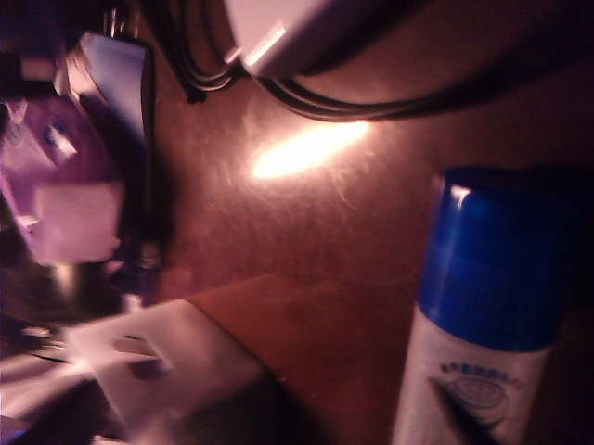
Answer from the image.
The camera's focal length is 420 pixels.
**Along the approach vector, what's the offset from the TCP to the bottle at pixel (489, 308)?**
1.9 centimetres

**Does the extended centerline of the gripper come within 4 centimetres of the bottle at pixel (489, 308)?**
no

